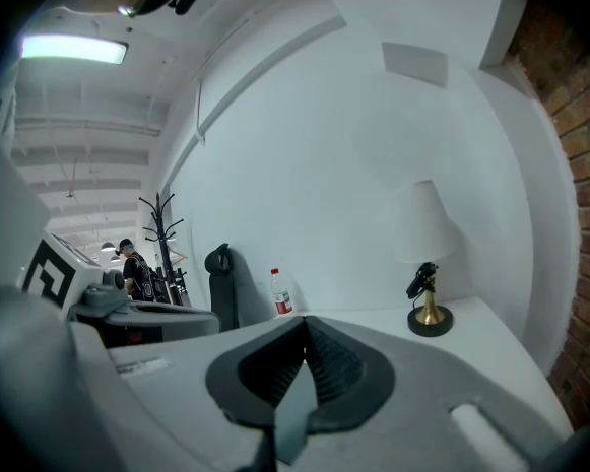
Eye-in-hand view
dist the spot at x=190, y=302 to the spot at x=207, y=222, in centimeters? 120.1 centimeters
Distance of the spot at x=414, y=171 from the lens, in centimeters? 39.1 centimeters
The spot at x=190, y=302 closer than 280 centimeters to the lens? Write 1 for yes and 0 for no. 1
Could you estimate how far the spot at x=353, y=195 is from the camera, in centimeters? 51.4 centimeters
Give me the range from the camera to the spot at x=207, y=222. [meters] 1.101 meters
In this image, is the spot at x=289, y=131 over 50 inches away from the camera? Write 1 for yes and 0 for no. 0
